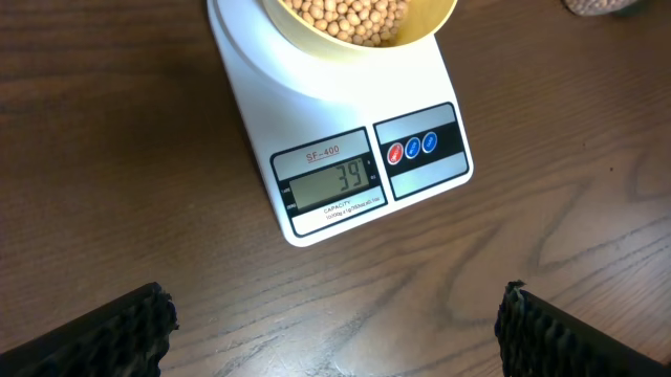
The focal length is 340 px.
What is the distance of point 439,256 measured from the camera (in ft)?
0.852

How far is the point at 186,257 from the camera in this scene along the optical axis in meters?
0.209

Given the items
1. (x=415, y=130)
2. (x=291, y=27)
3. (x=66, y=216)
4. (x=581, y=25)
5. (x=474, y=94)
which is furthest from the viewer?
(x=581, y=25)

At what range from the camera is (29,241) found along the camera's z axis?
0.614 feet

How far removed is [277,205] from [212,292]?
68mm

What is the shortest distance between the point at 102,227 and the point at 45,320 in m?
0.056

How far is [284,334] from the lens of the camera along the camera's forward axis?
0.222 meters

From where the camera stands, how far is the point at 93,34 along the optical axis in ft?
0.678

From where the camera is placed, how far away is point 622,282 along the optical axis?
0.311m

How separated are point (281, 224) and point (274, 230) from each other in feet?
0.056

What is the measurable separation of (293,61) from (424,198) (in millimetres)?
128

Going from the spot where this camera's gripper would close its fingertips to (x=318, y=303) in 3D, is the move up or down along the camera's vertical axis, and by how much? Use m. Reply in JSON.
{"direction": "down", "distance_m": 0.044}

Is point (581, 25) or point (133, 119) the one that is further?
point (581, 25)

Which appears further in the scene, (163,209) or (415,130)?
(415,130)

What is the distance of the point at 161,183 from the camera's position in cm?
20.9

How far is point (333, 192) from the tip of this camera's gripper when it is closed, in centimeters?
13.1

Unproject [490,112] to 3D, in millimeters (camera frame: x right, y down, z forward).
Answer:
(128, -65, 287)

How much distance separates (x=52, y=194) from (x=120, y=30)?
0.351 ft

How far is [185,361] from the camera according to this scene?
0.203 meters

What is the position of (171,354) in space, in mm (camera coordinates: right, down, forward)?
(-100, 99, 202)

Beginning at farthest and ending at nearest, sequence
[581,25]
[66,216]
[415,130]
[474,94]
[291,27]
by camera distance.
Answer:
[581,25]
[474,94]
[415,130]
[66,216]
[291,27]

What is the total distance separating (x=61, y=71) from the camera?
20.0 centimetres

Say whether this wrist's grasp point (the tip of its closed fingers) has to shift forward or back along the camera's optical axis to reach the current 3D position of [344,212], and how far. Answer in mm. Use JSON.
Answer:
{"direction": "forward", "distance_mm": 129}

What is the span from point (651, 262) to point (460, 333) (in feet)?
0.727

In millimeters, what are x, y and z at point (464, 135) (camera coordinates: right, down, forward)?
(95, -40, 254)

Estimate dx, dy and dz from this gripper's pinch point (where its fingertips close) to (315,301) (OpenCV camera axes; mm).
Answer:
(-15, 42, 134)

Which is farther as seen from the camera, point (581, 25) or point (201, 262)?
point (581, 25)
